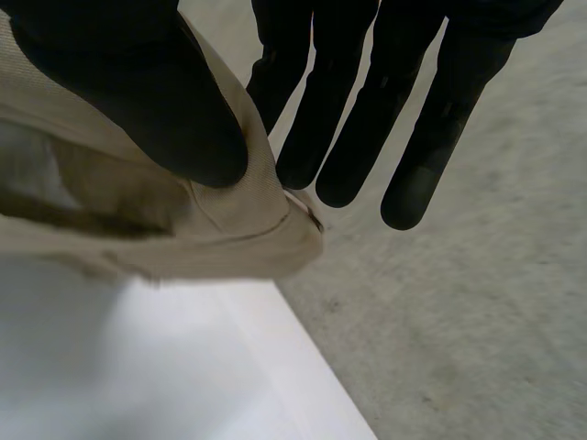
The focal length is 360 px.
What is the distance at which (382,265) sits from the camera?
605 mm

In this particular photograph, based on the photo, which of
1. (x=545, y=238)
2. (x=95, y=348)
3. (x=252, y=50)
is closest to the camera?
(x=95, y=348)

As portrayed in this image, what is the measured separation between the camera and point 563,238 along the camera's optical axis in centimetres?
49.4

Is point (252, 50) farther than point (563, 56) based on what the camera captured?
Yes

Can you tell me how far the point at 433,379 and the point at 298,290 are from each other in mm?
264

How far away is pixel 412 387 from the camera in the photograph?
0.575 meters

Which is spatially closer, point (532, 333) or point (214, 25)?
point (532, 333)

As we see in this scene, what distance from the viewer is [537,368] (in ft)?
1.644

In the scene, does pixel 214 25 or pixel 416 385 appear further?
pixel 214 25

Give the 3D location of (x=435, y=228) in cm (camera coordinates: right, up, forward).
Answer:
(23.0, -1.9, 57.1)

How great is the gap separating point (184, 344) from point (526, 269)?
47.9 cm

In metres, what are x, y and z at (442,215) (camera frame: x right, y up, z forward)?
(0.240, 0.002, 0.568)

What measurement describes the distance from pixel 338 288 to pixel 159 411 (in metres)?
0.357

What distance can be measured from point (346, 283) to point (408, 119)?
0.297 metres

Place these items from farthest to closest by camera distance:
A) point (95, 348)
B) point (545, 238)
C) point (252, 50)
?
1. point (252, 50)
2. point (545, 238)
3. point (95, 348)

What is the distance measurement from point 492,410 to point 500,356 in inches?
3.18

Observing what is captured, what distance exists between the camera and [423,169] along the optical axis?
12.0 centimetres

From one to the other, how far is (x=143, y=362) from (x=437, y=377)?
434 mm

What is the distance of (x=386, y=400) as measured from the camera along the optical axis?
0.591 m

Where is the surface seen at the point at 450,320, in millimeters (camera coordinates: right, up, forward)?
(248, -160, 555)

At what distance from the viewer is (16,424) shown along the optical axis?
279 mm

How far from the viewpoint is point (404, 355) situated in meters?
0.583

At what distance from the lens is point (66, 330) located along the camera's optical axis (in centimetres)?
34.8
